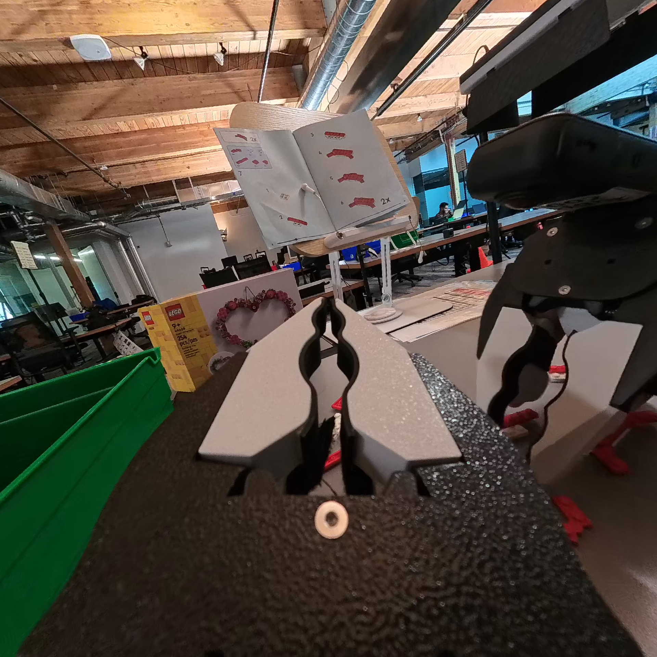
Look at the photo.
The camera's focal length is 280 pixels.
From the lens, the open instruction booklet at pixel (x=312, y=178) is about 0.42 m away.
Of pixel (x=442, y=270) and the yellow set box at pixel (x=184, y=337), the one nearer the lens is the yellow set box at pixel (x=184, y=337).
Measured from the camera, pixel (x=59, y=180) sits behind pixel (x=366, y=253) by 2.62 m.
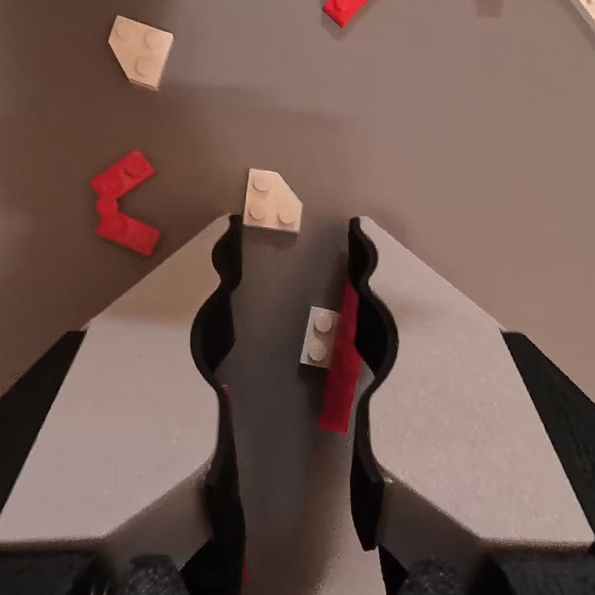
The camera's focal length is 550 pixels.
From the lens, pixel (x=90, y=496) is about 0.07 m away.
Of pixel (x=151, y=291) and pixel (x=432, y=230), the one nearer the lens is pixel (x=151, y=291).
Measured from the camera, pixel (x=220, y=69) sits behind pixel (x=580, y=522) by 0.09 m.
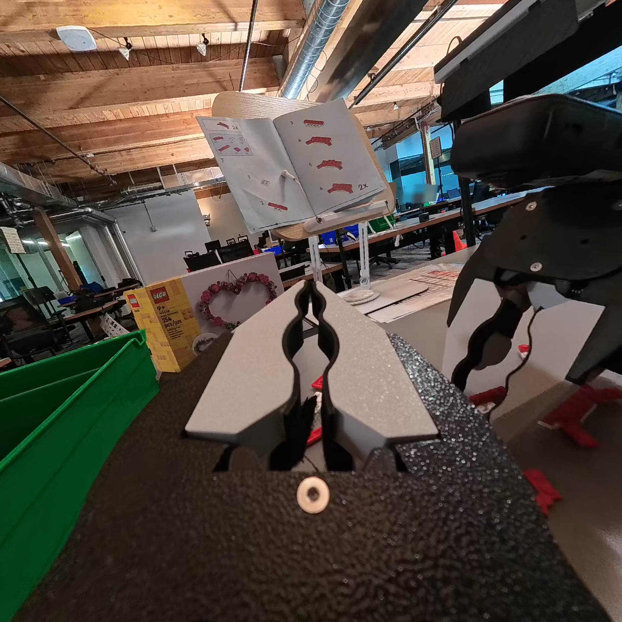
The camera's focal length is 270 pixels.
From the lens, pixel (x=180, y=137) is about 4.70 m away.
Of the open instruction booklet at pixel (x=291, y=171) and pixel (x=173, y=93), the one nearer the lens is the open instruction booklet at pixel (x=291, y=171).
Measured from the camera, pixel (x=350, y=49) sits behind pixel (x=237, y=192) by 2.69 m.
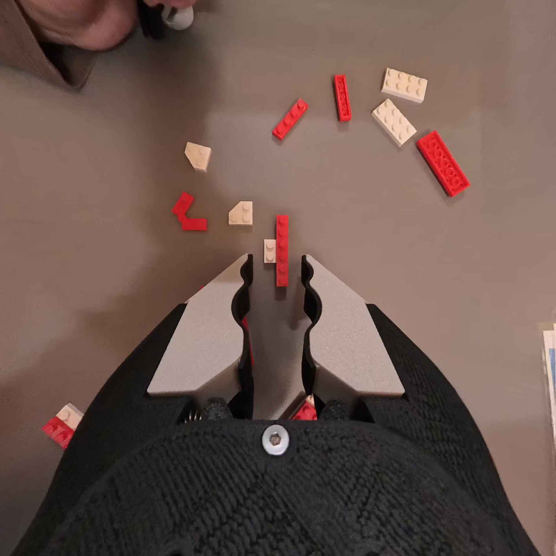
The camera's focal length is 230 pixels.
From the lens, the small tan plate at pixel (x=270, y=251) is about 0.16 m away.
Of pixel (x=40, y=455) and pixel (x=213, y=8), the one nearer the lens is pixel (x=40, y=455).
